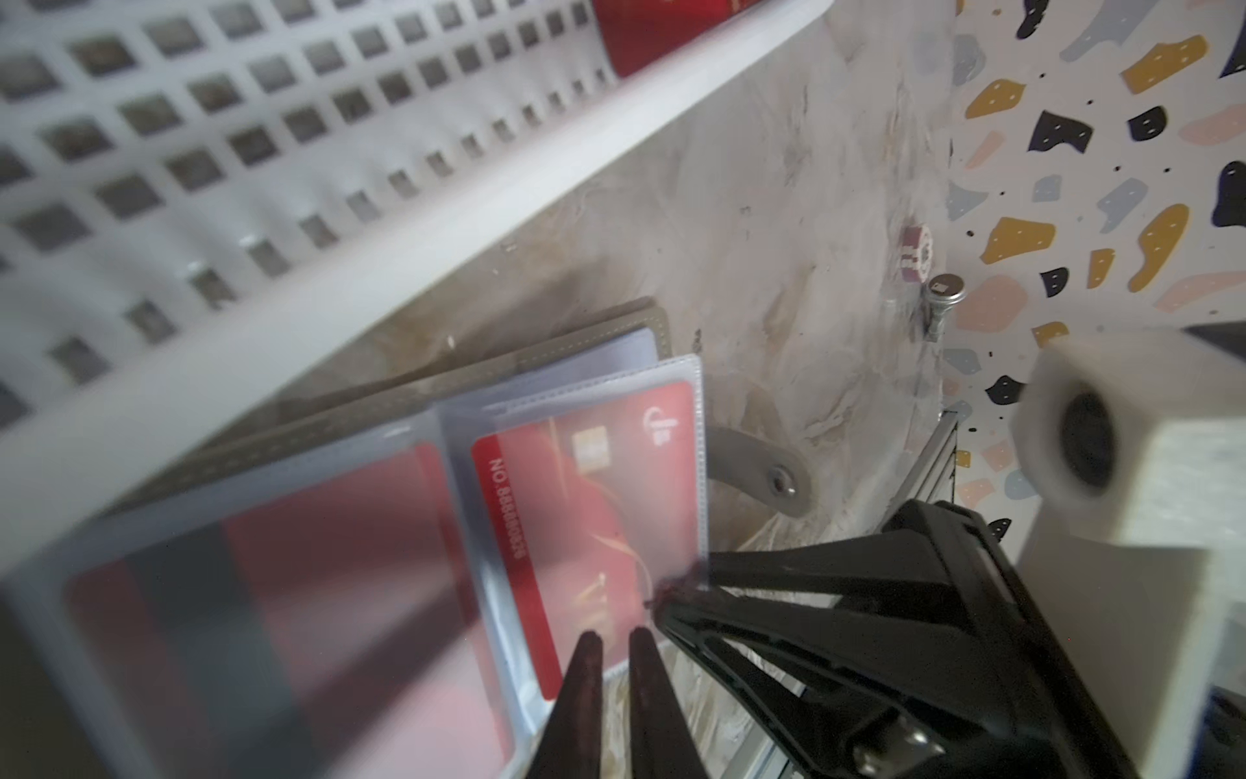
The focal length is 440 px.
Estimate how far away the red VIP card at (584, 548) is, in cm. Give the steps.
Real size: about 5.4 cm
Edge pixels: (507, 571), (699, 515)
Apparent size = sqrt((699 - 507)^2 + (571 - 515)^2) = 200 px
Depth = focal length * real size / apparent size = 440 * 5.4 / 200 = 11.9 cm
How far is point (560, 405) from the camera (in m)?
0.103
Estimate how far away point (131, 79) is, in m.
0.065
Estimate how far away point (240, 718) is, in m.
0.077
